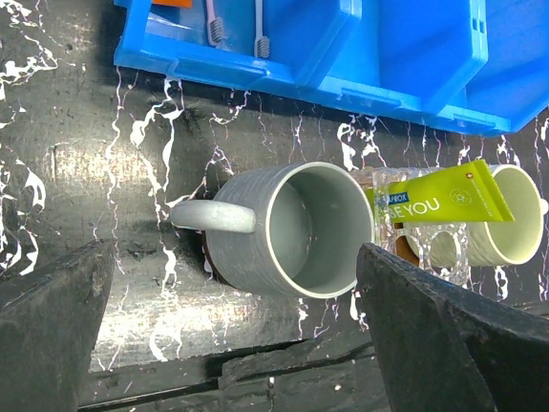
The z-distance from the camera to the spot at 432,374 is 96 millimeters.
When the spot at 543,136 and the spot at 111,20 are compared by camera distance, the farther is the spot at 543,136.
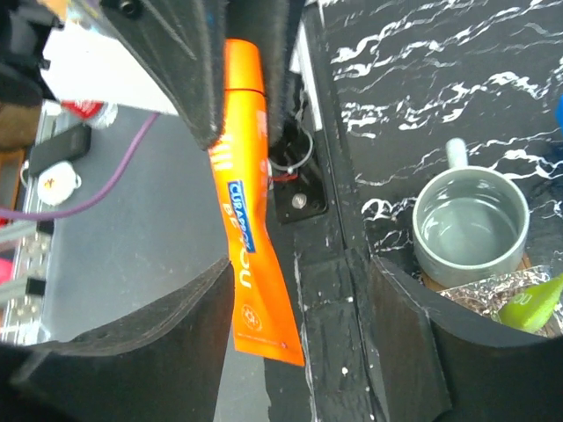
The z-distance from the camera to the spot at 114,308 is 572 millimeters.
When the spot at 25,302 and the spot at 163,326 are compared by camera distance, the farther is the spot at 25,302.
